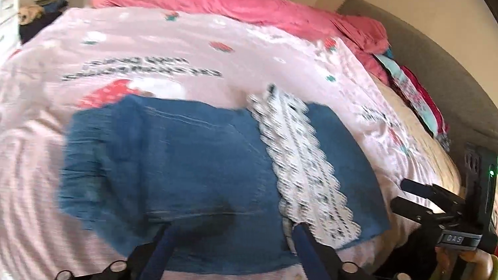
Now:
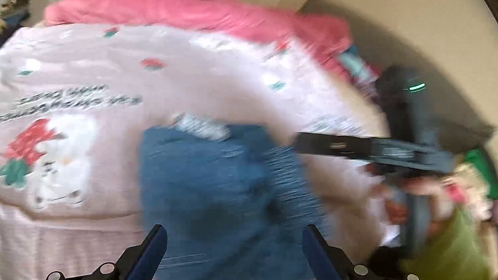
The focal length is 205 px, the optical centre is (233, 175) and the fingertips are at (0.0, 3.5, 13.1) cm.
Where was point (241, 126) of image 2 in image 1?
[313, 105]
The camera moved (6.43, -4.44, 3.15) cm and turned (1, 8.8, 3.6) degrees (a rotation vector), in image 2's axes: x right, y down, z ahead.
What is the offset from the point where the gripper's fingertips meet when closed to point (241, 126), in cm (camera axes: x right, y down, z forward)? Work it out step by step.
In image 1: (313, 105)
Lens distortion: too large to triangulate
Depth by eye ≈ 27.3 cm
Right of the camera ≈ 1.1 cm
Down from the camera ≈ -6.7 cm
Offset = (right, down, depth) − fingertips = (1.1, -6.7, 27.3) − (0.0, 3.5, 13.1) = (1.1, -10.2, 14.2) cm
Between the fingers? no
